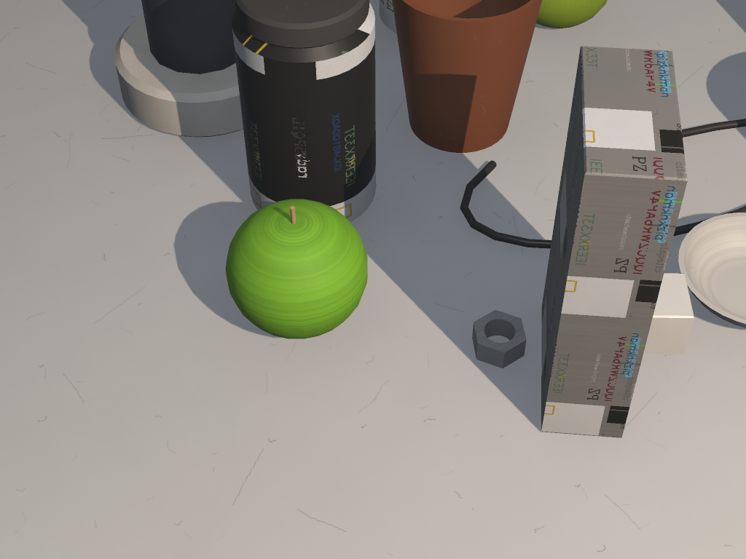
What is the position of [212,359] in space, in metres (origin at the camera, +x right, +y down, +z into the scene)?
(-0.085, 0.043, 0.632)

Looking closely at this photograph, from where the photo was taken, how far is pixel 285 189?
66.6cm

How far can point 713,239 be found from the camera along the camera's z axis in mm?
672

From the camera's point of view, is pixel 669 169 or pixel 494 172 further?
pixel 494 172

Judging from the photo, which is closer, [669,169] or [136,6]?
[669,169]

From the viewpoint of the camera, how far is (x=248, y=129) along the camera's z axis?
2.153ft

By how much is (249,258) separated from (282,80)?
0.093 meters

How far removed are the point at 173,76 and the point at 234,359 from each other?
0.675ft

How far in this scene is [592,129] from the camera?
48.7 centimetres

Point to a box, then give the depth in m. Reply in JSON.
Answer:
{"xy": [610, 236], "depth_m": 0.493}

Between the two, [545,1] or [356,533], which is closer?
[356,533]

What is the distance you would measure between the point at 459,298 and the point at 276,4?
18.8cm

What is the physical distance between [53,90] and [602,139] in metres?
0.435

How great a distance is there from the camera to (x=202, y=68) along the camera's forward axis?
2.423ft

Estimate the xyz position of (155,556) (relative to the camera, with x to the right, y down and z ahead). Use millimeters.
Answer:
(-101, 129, 553)

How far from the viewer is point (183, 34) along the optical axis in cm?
72.0

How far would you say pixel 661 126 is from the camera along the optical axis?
0.488 metres

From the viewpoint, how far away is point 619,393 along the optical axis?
56.9cm
